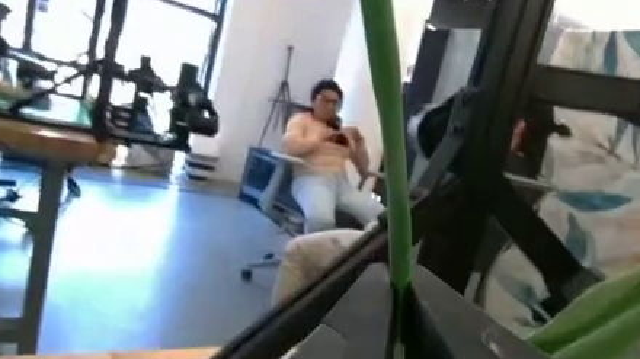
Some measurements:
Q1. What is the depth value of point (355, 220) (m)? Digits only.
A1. 2.358

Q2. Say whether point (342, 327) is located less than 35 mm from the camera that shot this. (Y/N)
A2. N

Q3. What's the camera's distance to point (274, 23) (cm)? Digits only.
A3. 402.7

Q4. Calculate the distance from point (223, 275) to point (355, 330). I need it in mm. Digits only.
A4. 2742

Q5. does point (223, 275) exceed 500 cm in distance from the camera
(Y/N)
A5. N

